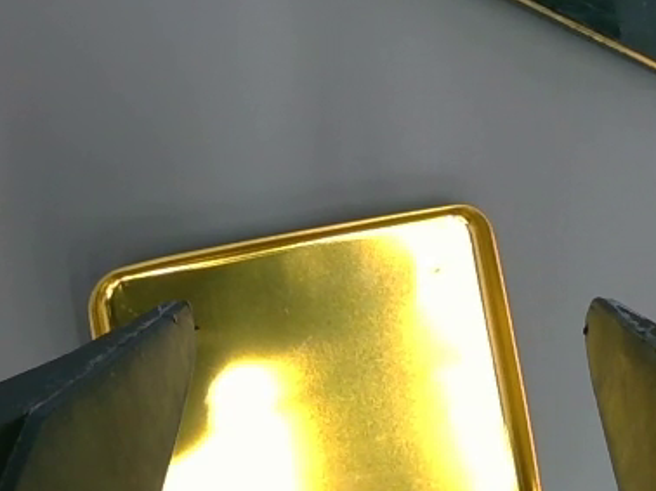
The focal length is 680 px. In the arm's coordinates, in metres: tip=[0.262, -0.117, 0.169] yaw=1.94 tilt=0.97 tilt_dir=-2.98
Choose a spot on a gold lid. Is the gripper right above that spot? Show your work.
Gold lid: pixel (325, 403)
Going straight down, the gripper lands at: (293, 296)
Offset right in the picture ≈ 0.015 m
Offset up in the picture ≈ -0.048 m
Picture right, in the arm's axes = (cos(yaw), sin(yaw)) = (cos(1.94), sin(1.94)) = (-0.361, 0.933)
Picture up, in the arm's axes = (-sin(yaw), cos(yaw)) = (-0.933, -0.361)
Move = offset right × picture right + offset up × picture up = 0.015 × (-0.361, 0.933) + (-0.048) × (-0.933, -0.361) = (0.039, 0.031) m
Target = tip + move = (0.262, -0.117) + (0.039, 0.031) = (0.301, -0.086) m
Length of the move = √(0.039² + 0.031²) = 0.050 m
Lined up (within 0.02 m)? 0.050 ≥ 0.02, so no
